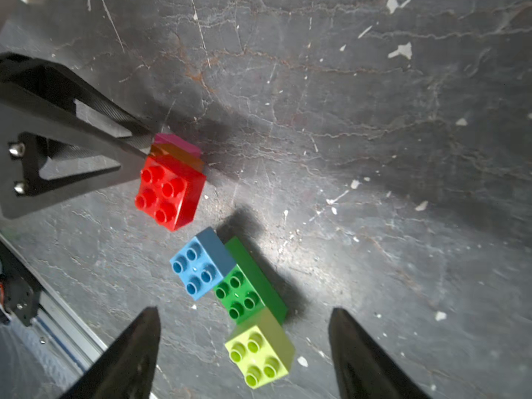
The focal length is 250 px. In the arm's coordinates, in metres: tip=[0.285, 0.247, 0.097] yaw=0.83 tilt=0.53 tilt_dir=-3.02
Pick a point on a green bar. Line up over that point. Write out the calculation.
Green bar: pixel (244, 293)
Where the gripper would land: (300, 239)
Gap right in the image ≈ -0.034 m
Gap up in the image ≈ -0.037 m
Image right, in the arm's axes = (cos(yaw), sin(yaw)) = (cos(0.83), sin(0.83)) = (0.675, 0.738)
Image up, in the arm's axes = (-sin(yaw), cos(yaw)) = (-0.738, 0.675)
Move = gap right * image right + gap up * image up = -0.034 * (0.675, 0.738) + (-0.037) * (-0.738, 0.675) = (0.004, -0.050) m
Goal = tip + move = (0.285, 0.247) + (0.004, -0.050) = (0.289, 0.197) m
Length of the move = sqrt(0.004^2 + (-0.050)^2) = 0.050 m
Lined up already (within 0.02 m)? 0.050 >= 0.02, so no
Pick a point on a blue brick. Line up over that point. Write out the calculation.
Blue brick: pixel (202, 263)
Where the gripper would land: (300, 239)
Gap right in the image ≈ -0.055 m
Gap up in the image ≈ -0.011 m
Image right, in the arm's axes = (cos(yaw), sin(yaw)) = (cos(0.83), sin(0.83)) = (0.675, 0.738)
Image up, in the arm's axes = (-sin(yaw), cos(yaw)) = (-0.738, 0.675)
Move = gap right * image right + gap up * image up = -0.055 * (0.675, 0.738) + (-0.011) * (-0.738, 0.675) = (-0.029, -0.048) m
Goal = tip + move = (0.285, 0.247) + (-0.029, -0.048) = (0.256, 0.199) m
Length of the move = sqrt((-0.029)^2 + (-0.048)^2) = 0.056 m
Lined up already (within 0.02 m)? 0.056 >= 0.02, so no
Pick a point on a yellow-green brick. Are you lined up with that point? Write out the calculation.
Yellow-green brick: pixel (259, 347)
Where the gripper would land: (300, 239)
Gap right in the image ≈ -0.014 m
Gap up in the image ≈ -0.052 m
Image right, in the arm's axes = (cos(yaw), sin(yaw)) = (cos(0.83), sin(0.83)) = (0.675, 0.738)
Image up, in the arm's axes = (-sin(yaw), cos(yaw)) = (-0.738, 0.675)
Move = gap right * image right + gap up * image up = -0.014 * (0.675, 0.738) + (-0.052) * (-0.738, 0.675) = (0.029, -0.045) m
Goal = tip + move = (0.285, 0.247) + (0.029, -0.045) = (0.314, 0.202) m
Length of the move = sqrt(0.029^2 + (-0.045)^2) = 0.054 m
Lined up (within 0.02 m)? 0.054 >= 0.02, so no
